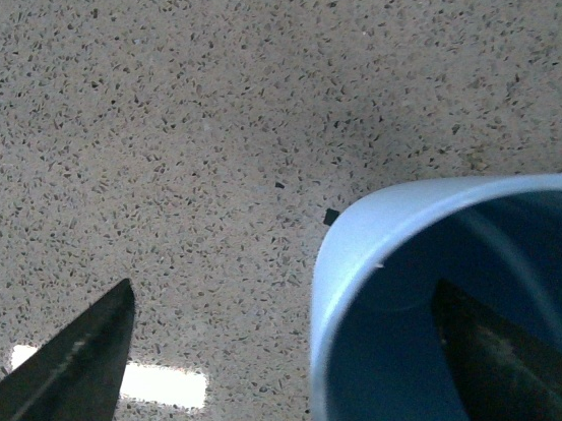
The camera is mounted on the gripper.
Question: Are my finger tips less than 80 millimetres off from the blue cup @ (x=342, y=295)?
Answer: yes

